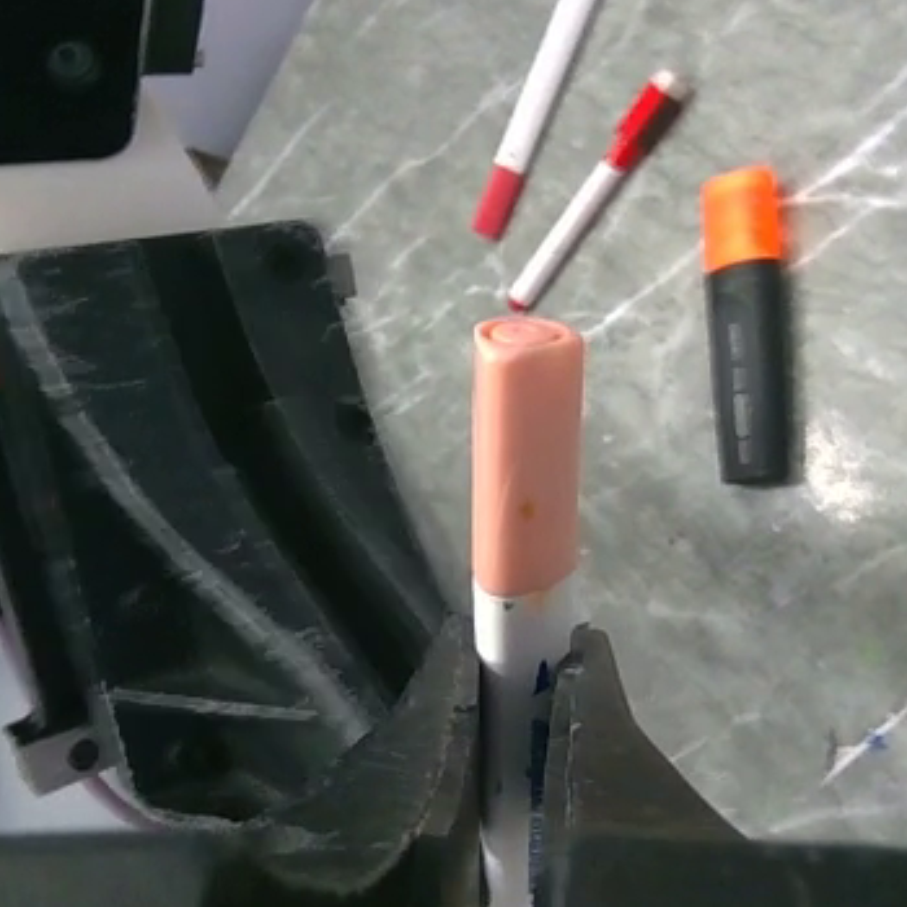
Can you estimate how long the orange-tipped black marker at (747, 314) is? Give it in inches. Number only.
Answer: 4.1
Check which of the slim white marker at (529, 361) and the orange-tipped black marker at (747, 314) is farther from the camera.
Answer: orange-tipped black marker
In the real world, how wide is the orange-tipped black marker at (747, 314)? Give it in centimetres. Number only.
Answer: 2.7
